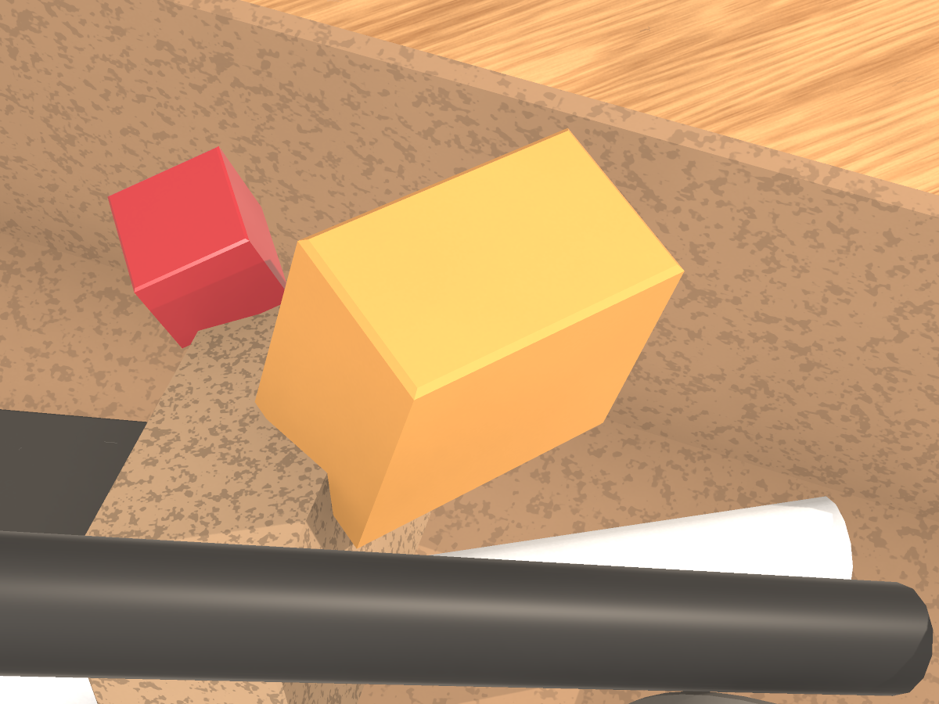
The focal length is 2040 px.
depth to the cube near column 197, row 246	17.4 inches
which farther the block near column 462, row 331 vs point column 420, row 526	point column 420, row 526
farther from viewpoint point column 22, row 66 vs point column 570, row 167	point column 22, row 66
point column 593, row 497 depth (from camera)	21.1 inches
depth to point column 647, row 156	18.0 inches
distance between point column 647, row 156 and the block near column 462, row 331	3.7 inches
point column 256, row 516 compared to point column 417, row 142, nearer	point column 256, row 516
